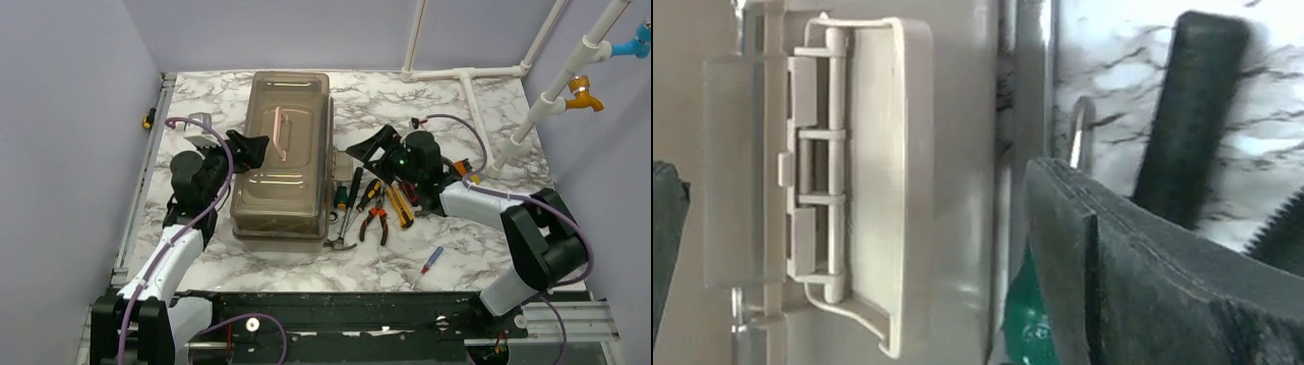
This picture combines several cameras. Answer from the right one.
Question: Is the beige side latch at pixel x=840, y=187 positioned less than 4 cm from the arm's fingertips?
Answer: nope

